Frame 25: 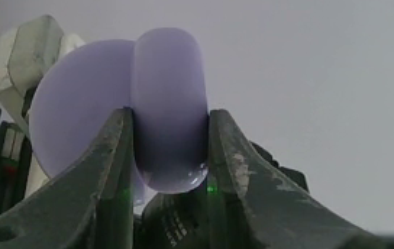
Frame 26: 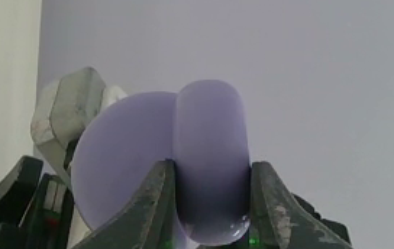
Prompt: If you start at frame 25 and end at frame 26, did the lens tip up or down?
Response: Up.

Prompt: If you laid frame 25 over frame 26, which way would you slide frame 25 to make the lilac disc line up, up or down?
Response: Down.

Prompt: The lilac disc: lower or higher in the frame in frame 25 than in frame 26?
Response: Higher.

